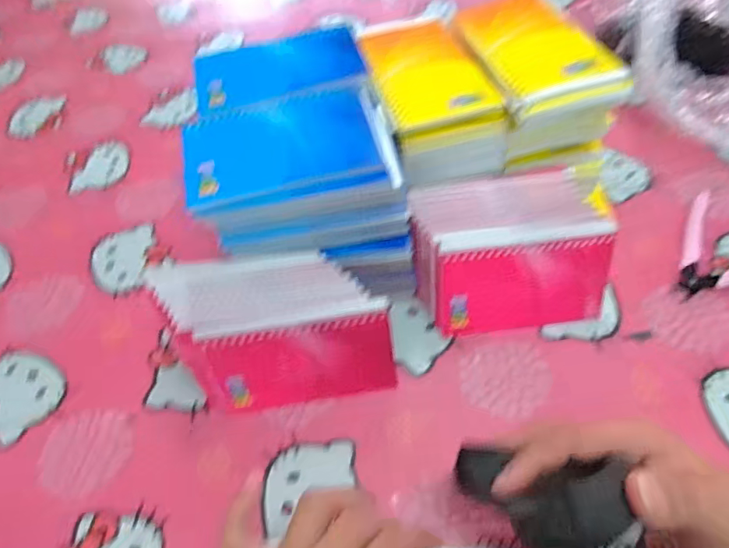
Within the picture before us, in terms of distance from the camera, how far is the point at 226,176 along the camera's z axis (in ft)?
1.041

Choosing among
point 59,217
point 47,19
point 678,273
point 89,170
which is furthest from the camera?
point 47,19

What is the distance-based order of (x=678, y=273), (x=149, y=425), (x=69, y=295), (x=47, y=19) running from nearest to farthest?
(x=149, y=425), (x=678, y=273), (x=69, y=295), (x=47, y=19)

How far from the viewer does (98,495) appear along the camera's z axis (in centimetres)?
33.4

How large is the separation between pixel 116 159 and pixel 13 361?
0.258 m

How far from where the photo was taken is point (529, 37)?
1.189 ft

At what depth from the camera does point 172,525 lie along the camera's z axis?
0.319 m

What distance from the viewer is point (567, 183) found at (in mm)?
377

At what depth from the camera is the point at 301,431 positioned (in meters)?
0.352

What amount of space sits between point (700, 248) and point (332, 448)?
1.169 ft

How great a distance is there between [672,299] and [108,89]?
70.7 centimetres

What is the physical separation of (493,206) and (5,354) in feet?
1.400

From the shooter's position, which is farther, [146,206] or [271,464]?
[146,206]

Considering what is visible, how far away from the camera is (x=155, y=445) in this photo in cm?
35.2

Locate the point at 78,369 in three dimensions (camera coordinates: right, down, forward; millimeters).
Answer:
(-238, 79, 396)

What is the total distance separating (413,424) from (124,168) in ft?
1.439

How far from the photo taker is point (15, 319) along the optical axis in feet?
1.416

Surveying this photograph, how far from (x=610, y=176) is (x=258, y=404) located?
0.400 meters

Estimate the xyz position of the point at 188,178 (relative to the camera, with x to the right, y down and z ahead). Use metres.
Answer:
(-0.116, -0.063, 0.314)

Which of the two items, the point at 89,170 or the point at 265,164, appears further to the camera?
the point at 89,170

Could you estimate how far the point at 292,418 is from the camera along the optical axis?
355 millimetres

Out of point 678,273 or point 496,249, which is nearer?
point 496,249

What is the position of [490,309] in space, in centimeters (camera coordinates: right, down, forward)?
(10.1, 2.9, 37.7)
